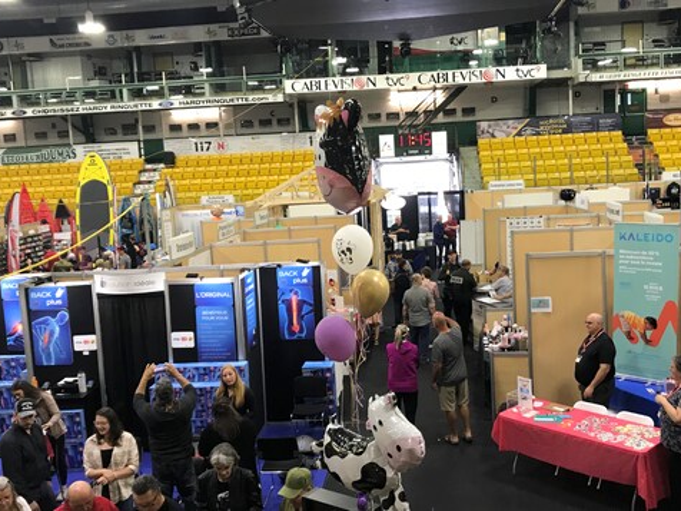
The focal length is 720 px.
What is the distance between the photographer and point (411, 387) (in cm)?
670

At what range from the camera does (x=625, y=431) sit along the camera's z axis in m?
5.53

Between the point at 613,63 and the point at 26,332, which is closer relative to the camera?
the point at 26,332

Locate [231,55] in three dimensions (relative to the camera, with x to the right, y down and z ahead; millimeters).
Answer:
(-3907, -7164, 25816)

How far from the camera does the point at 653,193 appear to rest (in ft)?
45.8

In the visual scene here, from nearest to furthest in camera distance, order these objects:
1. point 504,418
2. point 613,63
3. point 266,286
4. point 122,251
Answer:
1. point 504,418
2. point 266,286
3. point 122,251
4. point 613,63

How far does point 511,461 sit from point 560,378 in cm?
98

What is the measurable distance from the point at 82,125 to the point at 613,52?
17.2m

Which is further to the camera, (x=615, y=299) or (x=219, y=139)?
(x=219, y=139)

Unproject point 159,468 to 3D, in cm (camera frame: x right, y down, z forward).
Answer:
(-126, 149, 506)

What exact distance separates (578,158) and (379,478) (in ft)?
55.2

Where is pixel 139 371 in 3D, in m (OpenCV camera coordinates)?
(-1.91, 1.10, 6.90)

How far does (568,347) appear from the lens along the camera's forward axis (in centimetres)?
678

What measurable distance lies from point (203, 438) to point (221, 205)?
32.2ft

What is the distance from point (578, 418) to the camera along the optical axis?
589 cm

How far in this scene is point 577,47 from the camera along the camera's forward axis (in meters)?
21.8

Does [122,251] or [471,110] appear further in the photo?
[471,110]

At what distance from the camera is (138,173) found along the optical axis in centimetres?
2190

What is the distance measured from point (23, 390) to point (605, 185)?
1323 cm

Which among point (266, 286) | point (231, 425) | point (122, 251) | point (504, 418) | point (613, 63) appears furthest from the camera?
point (613, 63)

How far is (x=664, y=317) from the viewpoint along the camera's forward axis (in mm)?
6429

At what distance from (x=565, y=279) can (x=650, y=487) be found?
86.8 inches

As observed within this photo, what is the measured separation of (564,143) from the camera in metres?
20.2
